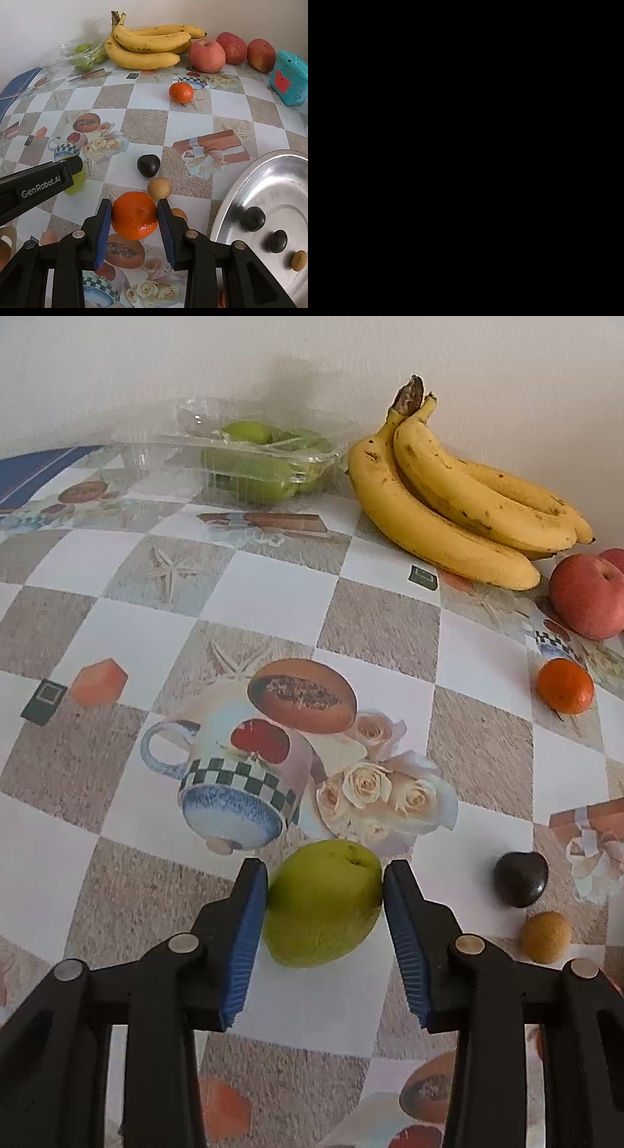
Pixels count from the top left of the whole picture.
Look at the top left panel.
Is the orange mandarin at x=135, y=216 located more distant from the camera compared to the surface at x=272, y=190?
Nope
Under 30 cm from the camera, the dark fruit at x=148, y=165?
Yep
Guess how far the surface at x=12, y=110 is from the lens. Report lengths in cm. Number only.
31.7
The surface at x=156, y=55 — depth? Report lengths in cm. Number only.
28.0
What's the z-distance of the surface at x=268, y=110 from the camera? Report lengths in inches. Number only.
9.0
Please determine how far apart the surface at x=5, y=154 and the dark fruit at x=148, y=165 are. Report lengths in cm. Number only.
32.4
